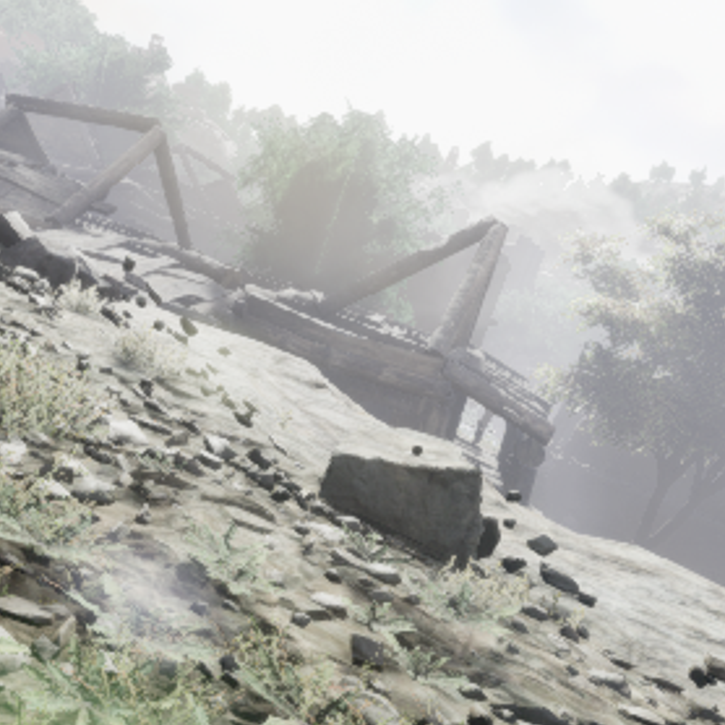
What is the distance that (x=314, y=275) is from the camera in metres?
36.0

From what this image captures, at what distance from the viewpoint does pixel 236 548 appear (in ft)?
7.35

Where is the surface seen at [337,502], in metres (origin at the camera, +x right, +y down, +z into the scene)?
(-0.12, 0.57, 3.39)

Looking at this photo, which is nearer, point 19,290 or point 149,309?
point 19,290

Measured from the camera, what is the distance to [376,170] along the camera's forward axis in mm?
34655

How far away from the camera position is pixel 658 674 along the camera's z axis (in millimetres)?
3411

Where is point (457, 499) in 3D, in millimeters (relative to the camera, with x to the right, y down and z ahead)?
(359, 569, 3501)

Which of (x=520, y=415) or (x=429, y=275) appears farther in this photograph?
(x=429, y=275)

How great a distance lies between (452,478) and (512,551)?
3.20 ft

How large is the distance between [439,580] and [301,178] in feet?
105

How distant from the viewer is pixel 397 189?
33.9 meters

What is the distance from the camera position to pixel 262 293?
64.1ft

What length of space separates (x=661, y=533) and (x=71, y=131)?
32.1 meters

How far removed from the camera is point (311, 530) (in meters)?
2.87

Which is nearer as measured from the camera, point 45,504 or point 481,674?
point 45,504

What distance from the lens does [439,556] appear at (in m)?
3.36

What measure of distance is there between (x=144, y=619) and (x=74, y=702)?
0.37 meters

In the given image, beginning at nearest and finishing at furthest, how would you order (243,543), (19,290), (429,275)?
(243,543), (19,290), (429,275)

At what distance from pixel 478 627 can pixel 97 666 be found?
4.43 ft

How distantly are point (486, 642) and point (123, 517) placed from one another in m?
1.15

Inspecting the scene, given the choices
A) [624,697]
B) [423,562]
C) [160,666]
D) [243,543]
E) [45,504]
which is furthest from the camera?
[423,562]

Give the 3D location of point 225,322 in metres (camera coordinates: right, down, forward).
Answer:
(-2.79, -0.77, 16.58)

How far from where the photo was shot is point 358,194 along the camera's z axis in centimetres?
3508
